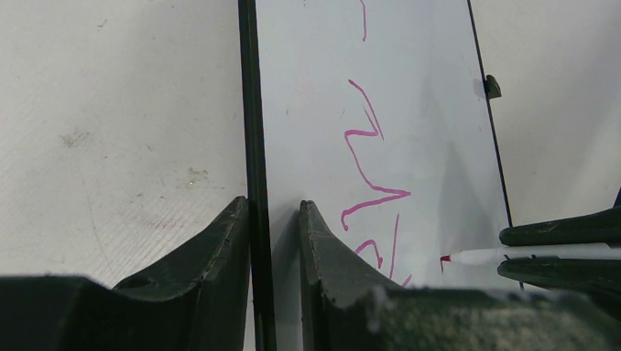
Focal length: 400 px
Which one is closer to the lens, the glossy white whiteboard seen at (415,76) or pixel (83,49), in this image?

the glossy white whiteboard seen at (415,76)

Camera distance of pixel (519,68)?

~17.2 in

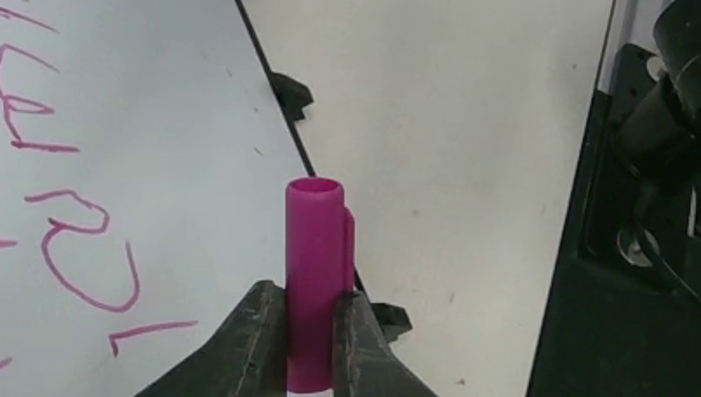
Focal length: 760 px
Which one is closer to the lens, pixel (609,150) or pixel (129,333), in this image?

pixel (129,333)

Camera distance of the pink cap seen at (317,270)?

~5.4 in

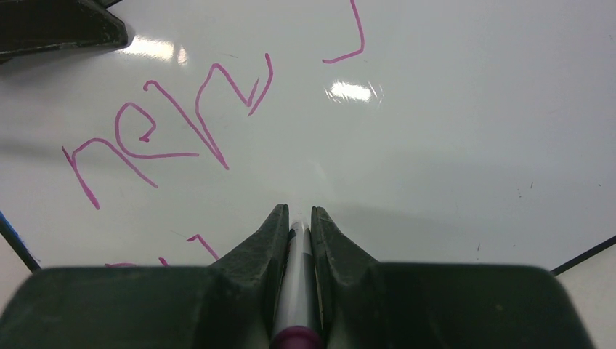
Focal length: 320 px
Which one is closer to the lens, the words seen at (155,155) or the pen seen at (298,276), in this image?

the pen

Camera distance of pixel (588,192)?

~8.4 in

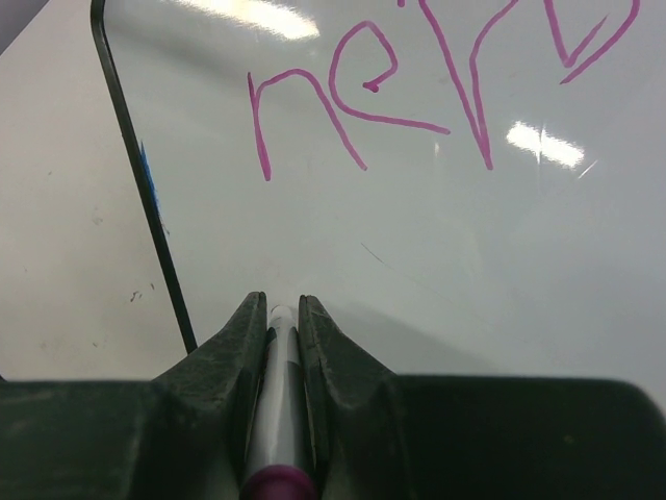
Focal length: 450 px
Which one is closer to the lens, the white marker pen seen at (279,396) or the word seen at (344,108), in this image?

the white marker pen

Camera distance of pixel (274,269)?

~7.1 in

